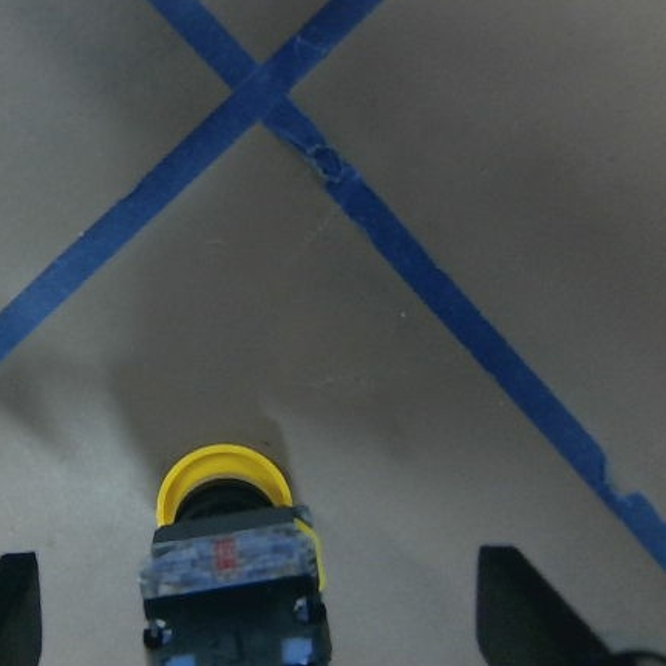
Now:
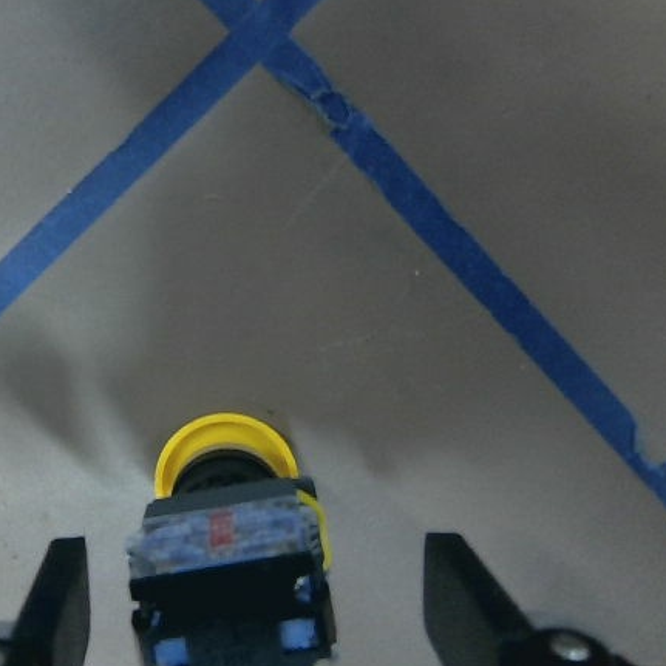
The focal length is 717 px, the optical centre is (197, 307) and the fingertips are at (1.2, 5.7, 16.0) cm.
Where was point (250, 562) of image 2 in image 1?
[254, 584]
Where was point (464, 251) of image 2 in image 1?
[446, 295]
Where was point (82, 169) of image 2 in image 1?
[94, 214]
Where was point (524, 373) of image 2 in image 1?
[502, 408]
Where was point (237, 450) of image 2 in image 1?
[235, 479]
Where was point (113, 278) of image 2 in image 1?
[121, 316]
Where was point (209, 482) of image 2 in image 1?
[210, 510]
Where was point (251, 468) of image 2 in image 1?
[249, 497]
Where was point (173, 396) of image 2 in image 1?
[175, 427]
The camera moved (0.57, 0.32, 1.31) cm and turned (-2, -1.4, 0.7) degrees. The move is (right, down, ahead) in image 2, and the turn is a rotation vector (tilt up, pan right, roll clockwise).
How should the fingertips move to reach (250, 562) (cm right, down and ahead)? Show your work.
In image 1: (254, 584)
Lens distortion: small
With the camera's turn undone = (254, 584) rotated by (2, 1.4, -0.7) degrees = (274, 555)
Parallax in x = 274 − 250 = 24 px
Pixels from centre = 274 − 197 = 77 px
Depth = (focal length × move right − pixels from centre × move ahead) / parallax = (717 × 0.57 − 77 × 1.31) / 24 = (408.69 − 100.87) / 24 = 307.82 / 24 = 12.8 cm
Right of the camera = (x − centre x) × depth / focal length = (250 − 197) × 12.8 / 717 = 0.9 cm
Down from the camera = (y − centre y) × depth / focal length = (562 − 307) × 12.8 / 717 = 4.6 cm
From the fingertips = (right, down, depth) − fingertips = (0.9, 4.6, 12.8) − (1.2, 5.7, 16.0) = (-0.3, -1.1, -3.2) cm
Between the fingers? maybe
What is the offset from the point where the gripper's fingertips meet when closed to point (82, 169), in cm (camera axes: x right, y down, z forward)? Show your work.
In image 1: (94, 214)
Lens distortion: small
With the camera's turn undone = (94, 214) rotated by (2, 1.4, -0.7) degrees = (110, 190)
Parallax in x = 110 − 82 = 28 px
Pixels from centre = 110 − 197 = -87 px
Depth = (focal length × move right − pixels from centre × move ahead) / parallax = (717 × 0.57 − (-87) × 1.31) / 28 = (408.69 − (-113.97)) / 28 = 522.66 / 28 = 18.7 cm
Right of the camera = (x − centre x) × depth / focal length = (82 − 197) × 18.7 / 717 = -3.0 cm
Down from the camera = (y − centre y) × depth / focal length = (169 − 307) × 18.7 / 717 = -3.6 cm
From the fingertips = (right, down, depth) − fingertips = (-3.0, -3.6, 18.7) − (1.2, 5.7, 16.0) = (-4.2, -9.3, 2.7) cm
Between the fingers? no
